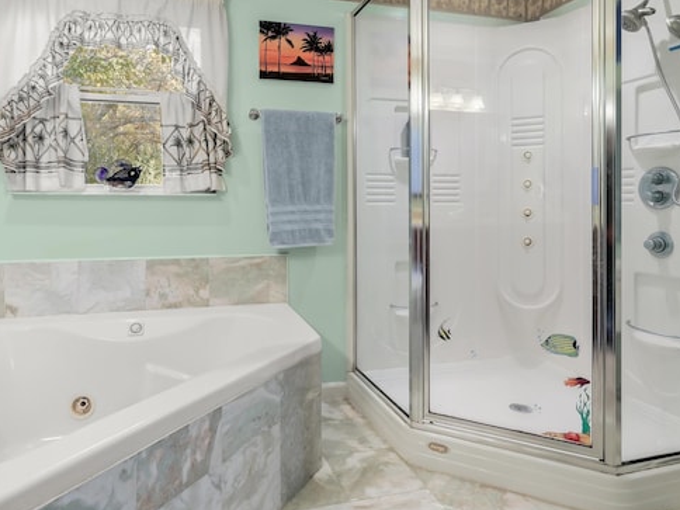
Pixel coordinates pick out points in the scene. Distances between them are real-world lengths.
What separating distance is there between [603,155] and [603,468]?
41.0 inches

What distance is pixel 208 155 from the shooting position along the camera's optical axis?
2257mm

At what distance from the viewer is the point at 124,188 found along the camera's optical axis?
2200 millimetres

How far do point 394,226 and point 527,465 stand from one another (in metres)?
1.08

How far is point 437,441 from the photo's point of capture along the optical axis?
6.28 ft

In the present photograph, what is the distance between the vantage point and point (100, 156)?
7.09 ft

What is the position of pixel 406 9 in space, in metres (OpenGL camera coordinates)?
(0.28, 1.06, -1.98)

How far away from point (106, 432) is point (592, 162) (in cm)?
168

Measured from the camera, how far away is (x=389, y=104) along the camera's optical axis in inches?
87.2

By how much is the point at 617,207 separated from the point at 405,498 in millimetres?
1241

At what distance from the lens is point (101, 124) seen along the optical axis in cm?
215

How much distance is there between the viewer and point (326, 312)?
2.62 metres

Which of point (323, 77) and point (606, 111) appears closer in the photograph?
point (606, 111)

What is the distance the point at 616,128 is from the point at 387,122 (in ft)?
3.18

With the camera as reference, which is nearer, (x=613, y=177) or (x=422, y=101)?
(x=613, y=177)

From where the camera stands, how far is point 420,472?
6.30ft

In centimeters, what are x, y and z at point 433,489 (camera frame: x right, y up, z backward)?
(33, -85, -182)

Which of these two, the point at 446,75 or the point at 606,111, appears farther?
the point at 446,75

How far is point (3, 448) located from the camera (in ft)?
5.60

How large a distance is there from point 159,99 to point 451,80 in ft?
4.52

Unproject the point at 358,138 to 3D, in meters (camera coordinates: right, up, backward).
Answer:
(0.10, 0.63, -2.51)

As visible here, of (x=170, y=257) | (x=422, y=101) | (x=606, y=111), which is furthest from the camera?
(x=170, y=257)

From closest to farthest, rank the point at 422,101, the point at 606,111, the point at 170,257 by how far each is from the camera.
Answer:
the point at 606,111 → the point at 422,101 → the point at 170,257
